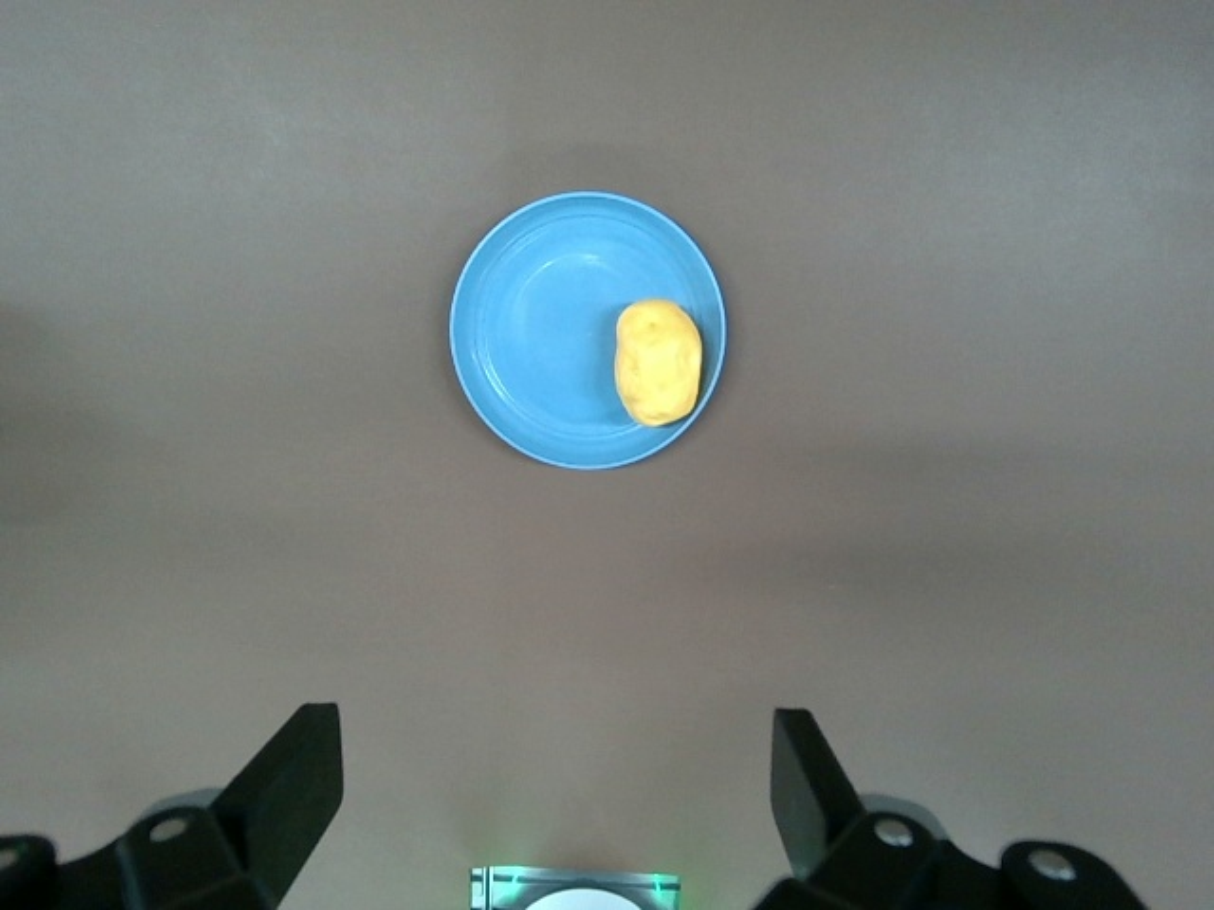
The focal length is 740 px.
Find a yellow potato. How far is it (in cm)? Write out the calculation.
Location: (659, 351)
Edge pixels: (658, 300), (658, 425)
Apparent span = 425 - 300 = 125 px
True span ≈ 8.8 cm
Distance from the camera = focal length * true span / apparent span = 740 * 8.8 / 125 = 52.1 cm
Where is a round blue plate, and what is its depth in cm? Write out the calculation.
Location: (551, 279)
Edge pixels: (526, 206), (650, 454)
Apparent span = sqrt((650 - 526)^2 + (454 - 206)^2) = 277 px
True span ≈ 20.1 cm
Distance from the camera = focal length * true span / apparent span = 740 * 20.1 / 277 = 53.7 cm
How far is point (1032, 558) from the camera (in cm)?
60.1
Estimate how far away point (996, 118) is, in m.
0.517
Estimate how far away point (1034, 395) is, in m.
0.567
